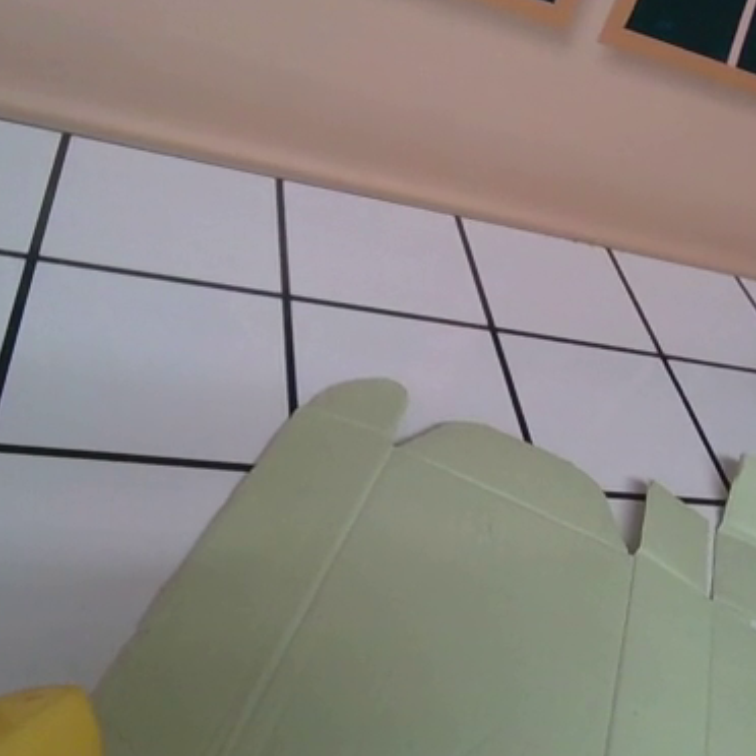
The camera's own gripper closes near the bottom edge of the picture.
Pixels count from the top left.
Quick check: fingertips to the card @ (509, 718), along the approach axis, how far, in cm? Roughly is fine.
12
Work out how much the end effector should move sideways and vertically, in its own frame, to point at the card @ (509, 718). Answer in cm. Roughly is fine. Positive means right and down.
[1, 12]
